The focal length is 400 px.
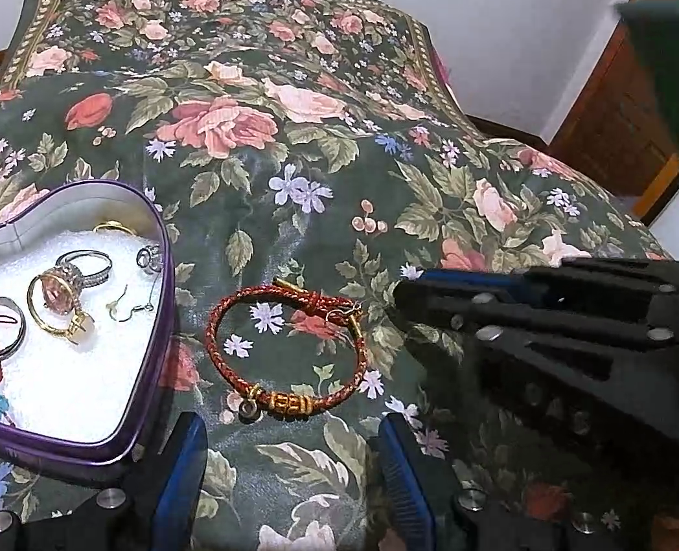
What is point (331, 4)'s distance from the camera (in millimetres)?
621

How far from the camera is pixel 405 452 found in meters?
0.094

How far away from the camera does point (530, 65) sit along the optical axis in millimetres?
1697

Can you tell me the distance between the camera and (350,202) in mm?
189

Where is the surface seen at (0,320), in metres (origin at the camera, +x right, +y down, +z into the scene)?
(-0.105, 0.011, 0.091)

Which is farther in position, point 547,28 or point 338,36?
point 547,28

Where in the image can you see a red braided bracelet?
[285, 353]

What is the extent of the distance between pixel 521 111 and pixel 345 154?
2219 mm

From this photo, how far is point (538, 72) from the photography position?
5.692 ft

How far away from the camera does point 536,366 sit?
0.273ft

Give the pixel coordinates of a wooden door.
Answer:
(635, 120)

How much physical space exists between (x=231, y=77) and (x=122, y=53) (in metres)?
0.302

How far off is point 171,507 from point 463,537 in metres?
0.062

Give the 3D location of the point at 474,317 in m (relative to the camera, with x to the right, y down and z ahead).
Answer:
(0.044, 0.013, 0.124)

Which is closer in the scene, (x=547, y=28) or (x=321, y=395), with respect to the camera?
(x=321, y=395)

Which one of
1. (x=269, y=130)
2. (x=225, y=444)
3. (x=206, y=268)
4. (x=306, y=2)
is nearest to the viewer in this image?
(x=225, y=444)

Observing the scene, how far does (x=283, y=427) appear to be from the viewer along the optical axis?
12.3 cm

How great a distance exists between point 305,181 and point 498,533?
16.0 cm

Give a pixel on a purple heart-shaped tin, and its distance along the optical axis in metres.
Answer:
(145, 398), 0.090 metres

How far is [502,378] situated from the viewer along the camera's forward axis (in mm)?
92
